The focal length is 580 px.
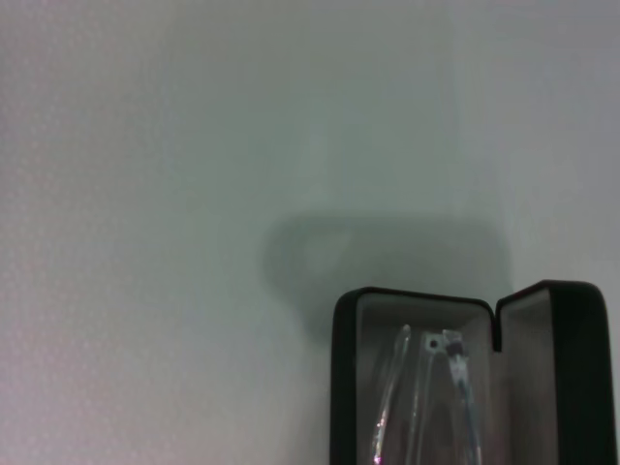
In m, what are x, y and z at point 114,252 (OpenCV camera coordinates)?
(-0.069, 0.006, 0.203)

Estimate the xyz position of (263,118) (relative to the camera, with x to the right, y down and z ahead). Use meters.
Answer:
(-0.021, -0.044, 0.224)

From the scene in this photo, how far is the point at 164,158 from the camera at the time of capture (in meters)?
0.21

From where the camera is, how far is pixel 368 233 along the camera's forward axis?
0.23 metres

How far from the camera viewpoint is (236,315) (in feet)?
0.69

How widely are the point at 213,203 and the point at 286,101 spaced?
0.05m

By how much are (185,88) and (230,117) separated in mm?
19

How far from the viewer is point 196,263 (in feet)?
0.69

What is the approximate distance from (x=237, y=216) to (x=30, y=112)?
78 mm

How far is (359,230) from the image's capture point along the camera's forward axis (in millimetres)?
227

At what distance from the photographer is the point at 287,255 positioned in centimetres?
21.8

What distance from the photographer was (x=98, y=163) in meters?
0.21

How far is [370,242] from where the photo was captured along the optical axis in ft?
0.74

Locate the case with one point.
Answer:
[343, 388]

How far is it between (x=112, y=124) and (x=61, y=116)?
0.02m
